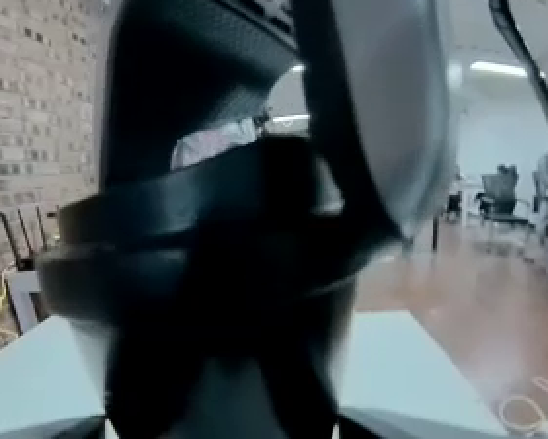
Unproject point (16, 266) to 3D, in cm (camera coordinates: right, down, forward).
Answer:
(-92.5, 13.9, 79.7)

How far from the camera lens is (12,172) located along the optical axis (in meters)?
0.920

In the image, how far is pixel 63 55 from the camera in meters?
1.259

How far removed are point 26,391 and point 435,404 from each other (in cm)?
46.9

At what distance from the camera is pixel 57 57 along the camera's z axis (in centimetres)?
120.9

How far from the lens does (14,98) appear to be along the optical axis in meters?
0.938

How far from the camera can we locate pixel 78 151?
1381 millimetres

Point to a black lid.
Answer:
(199, 233)

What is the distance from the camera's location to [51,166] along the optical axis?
1.159 m

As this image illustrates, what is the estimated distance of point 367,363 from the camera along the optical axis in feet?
1.106

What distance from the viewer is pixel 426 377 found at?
31.0cm

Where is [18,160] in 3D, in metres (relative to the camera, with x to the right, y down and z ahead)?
(-1.049, -0.298, 0.955)
